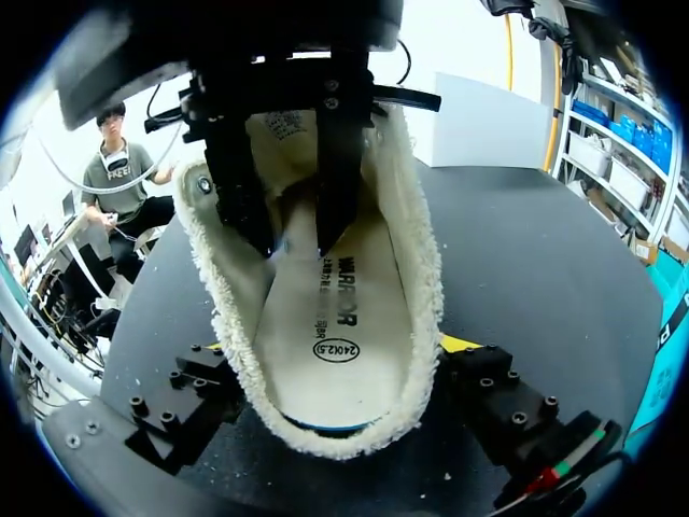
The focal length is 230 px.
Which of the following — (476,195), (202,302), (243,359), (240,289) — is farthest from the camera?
(476,195)

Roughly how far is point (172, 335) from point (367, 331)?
0.451 feet

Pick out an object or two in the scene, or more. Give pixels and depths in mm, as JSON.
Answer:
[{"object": "dark table", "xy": [538, 260], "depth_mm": 148}]

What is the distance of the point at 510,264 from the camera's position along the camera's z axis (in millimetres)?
149

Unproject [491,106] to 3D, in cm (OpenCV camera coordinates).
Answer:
(21.6, -22.4, 23.0)

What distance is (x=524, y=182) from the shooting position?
0.26 metres

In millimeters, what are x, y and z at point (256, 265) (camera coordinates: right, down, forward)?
(-50, 5, 119)

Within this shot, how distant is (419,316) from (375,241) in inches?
2.46

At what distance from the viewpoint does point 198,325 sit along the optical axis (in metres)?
0.13

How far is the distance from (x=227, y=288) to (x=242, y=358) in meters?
0.03

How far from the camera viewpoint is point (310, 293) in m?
0.11

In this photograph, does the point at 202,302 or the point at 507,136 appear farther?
the point at 507,136

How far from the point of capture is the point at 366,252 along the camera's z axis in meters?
0.12

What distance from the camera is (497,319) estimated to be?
117mm

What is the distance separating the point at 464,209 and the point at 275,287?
0.643ft

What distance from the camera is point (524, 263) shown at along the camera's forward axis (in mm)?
147

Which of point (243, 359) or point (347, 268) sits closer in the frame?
point (243, 359)

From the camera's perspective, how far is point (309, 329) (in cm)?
9.1
